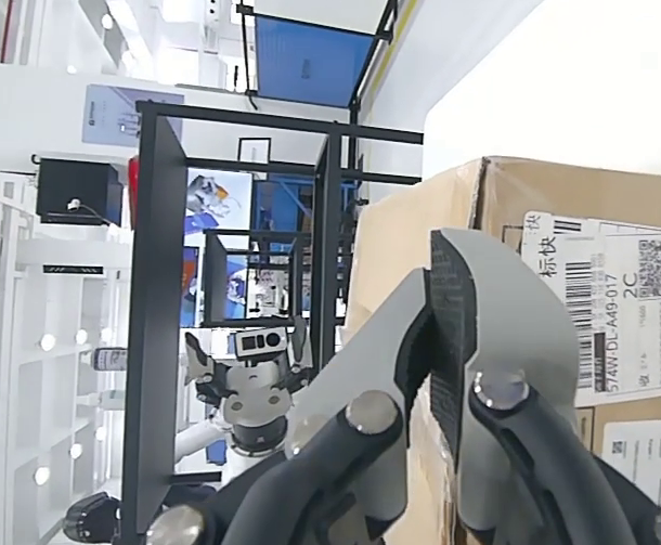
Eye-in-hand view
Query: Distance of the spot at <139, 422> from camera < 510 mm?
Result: No
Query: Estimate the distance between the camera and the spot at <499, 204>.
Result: 194 mm
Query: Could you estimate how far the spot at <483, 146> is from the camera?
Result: 626 mm
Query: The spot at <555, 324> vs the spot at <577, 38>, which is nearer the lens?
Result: The spot at <555, 324>
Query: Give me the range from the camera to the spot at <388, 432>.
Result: 82 mm
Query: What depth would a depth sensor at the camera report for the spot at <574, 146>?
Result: 416 mm
